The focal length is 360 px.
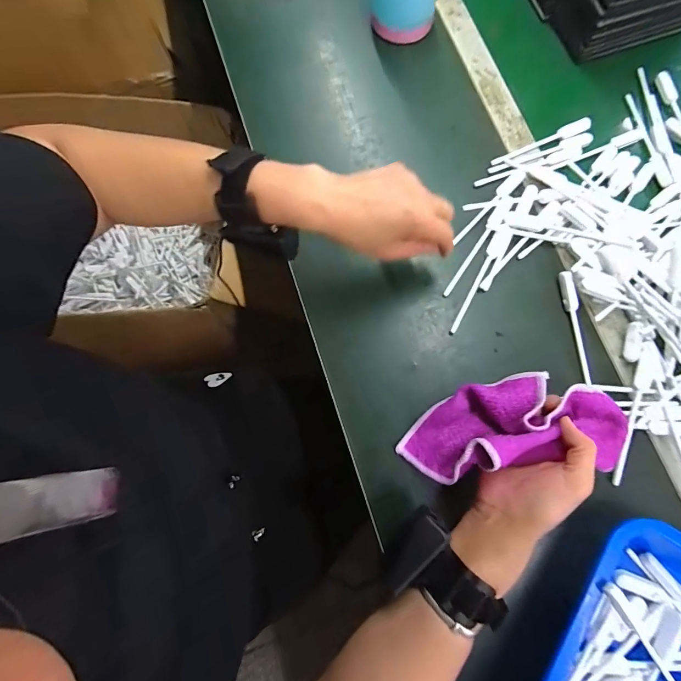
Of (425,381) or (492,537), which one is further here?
(425,381)

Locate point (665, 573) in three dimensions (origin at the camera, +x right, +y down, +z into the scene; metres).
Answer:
(0.301, 0.215, 0.295)

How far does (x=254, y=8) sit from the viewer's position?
1.807 ft

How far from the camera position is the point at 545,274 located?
1.286ft

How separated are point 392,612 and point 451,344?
0.843 feet

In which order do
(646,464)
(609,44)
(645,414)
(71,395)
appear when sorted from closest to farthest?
1. (71,395)
2. (645,414)
3. (609,44)
4. (646,464)

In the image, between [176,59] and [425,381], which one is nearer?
[425,381]

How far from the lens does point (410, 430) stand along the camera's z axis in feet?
1.173

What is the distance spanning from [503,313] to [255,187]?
0.922ft

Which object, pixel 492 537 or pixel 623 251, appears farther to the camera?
pixel 623 251

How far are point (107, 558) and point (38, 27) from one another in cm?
86.0

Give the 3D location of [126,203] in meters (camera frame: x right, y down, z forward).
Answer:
(-0.180, -0.117, 0.329)

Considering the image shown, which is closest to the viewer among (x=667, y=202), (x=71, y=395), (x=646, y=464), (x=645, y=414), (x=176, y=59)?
(x=71, y=395)

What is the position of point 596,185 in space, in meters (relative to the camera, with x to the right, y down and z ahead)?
(0.309, -0.185, 0.406)

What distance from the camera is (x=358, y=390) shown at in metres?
0.378

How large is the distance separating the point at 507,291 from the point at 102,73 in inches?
33.19

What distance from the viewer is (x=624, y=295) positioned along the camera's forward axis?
361 mm

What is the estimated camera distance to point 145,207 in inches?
13.21

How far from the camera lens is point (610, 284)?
1.182 ft

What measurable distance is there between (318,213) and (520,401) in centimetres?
23.5

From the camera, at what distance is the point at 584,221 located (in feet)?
1.270

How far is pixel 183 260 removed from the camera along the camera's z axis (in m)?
0.787

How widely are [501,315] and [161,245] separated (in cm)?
70.9
